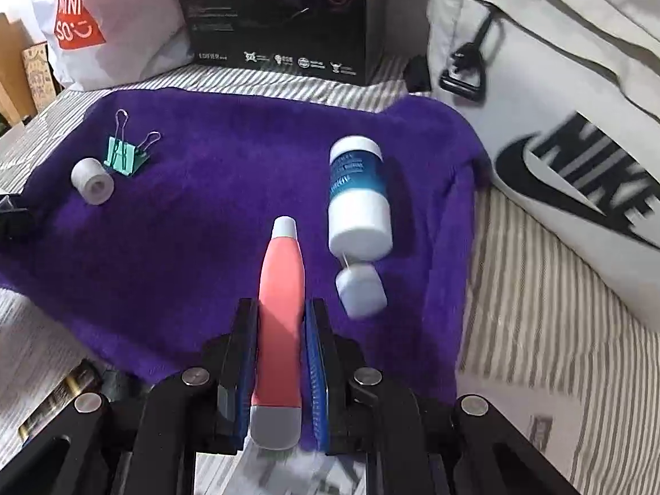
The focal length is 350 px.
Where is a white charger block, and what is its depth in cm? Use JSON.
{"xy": [361, 291], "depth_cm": 17.3}
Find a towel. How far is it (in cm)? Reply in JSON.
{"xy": [146, 275], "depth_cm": 21.6}
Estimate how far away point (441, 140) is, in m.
0.215
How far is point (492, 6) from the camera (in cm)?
15.9
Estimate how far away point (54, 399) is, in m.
0.161
